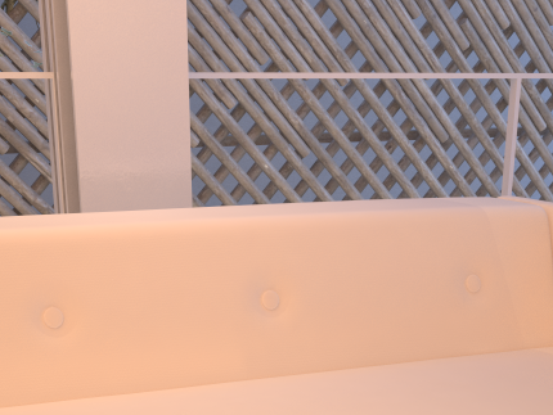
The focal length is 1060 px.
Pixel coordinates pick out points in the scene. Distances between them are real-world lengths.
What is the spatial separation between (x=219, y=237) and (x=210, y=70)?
7.14 feet

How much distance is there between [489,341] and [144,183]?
1.68 feet

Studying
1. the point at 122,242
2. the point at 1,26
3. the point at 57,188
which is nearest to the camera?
the point at 122,242

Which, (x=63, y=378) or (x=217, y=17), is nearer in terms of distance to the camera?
(x=63, y=378)

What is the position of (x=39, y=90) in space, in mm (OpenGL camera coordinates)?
(-633, 289, -3038)

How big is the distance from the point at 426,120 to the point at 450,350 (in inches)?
99.2

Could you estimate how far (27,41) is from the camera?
2.96 metres

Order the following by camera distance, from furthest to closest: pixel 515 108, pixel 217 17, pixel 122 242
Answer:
pixel 217 17 > pixel 515 108 > pixel 122 242

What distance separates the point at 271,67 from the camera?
11.1 feet

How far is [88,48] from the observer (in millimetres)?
1397

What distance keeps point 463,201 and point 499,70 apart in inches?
101

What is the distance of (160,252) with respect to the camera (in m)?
1.06

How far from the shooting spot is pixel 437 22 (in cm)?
359

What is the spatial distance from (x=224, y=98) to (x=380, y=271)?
7.06 ft

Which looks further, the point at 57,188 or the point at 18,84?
the point at 18,84

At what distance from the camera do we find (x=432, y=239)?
3.87 ft

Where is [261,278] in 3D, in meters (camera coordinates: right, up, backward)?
(-0.01, -0.07, -1.10)

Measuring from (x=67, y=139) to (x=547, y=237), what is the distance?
0.64 m

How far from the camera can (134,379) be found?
102 centimetres

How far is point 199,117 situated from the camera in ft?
10.8

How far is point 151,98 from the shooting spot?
143 centimetres

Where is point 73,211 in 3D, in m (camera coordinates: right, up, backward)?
(-0.27, -0.01, -1.49)

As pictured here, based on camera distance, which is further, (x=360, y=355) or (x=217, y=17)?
(x=217, y=17)
